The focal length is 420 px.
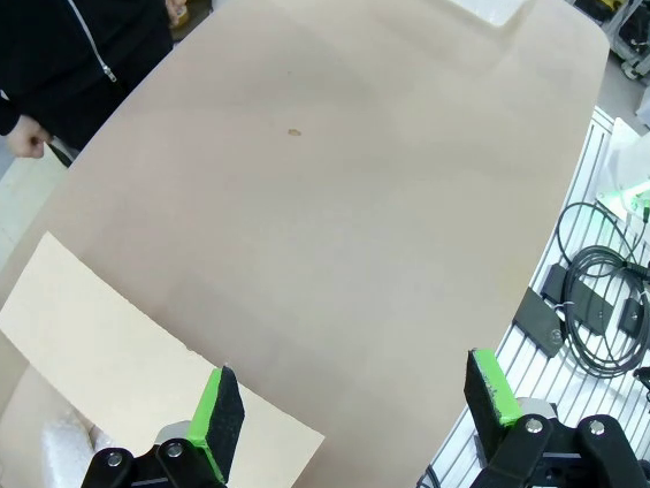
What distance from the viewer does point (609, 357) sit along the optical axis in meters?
0.603

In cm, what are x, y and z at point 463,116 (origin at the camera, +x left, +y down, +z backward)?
(-19.2, -17.8, -54.1)

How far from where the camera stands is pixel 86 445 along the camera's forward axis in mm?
358

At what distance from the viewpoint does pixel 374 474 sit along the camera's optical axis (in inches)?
16.52

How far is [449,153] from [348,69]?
0.184 meters

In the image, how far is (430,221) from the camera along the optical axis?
0.499 m

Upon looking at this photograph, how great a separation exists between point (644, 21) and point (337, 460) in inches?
97.42

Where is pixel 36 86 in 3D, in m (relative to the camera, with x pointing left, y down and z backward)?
(0.449, -0.245, -0.505)

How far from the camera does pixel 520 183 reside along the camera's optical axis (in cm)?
52.0

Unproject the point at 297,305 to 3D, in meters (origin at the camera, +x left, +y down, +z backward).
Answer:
(0.031, 0.069, -0.466)

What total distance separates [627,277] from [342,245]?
0.573 meters

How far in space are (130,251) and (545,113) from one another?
0.616 meters

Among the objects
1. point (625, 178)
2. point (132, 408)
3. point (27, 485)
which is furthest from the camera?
point (625, 178)

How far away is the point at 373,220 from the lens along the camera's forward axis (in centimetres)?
49.6

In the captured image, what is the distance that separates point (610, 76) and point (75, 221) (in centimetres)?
235.6

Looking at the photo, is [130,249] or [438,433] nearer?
[438,433]

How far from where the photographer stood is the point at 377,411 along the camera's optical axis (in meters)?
0.439

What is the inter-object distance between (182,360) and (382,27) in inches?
21.21

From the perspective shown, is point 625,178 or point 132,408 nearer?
point 132,408

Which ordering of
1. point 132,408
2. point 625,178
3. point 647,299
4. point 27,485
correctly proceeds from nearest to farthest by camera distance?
point 132,408 < point 27,485 < point 647,299 < point 625,178

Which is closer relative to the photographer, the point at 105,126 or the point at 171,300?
the point at 171,300

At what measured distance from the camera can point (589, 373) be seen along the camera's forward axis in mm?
571

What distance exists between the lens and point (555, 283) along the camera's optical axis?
24.50 inches
